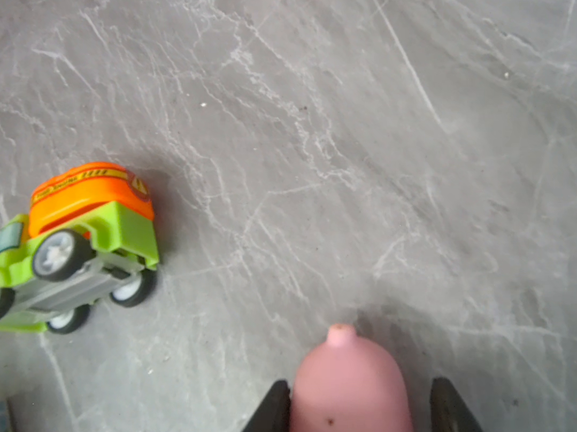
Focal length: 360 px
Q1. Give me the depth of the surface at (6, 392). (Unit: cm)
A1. 13.6 cm.

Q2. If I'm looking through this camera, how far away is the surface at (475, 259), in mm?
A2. 105 mm.

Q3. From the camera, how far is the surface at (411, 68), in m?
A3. 0.128 m.

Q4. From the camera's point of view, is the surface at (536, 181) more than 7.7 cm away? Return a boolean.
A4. True

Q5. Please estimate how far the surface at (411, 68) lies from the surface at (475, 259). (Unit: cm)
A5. 7.1 cm.

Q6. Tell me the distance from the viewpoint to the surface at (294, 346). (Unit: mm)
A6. 114 mm.

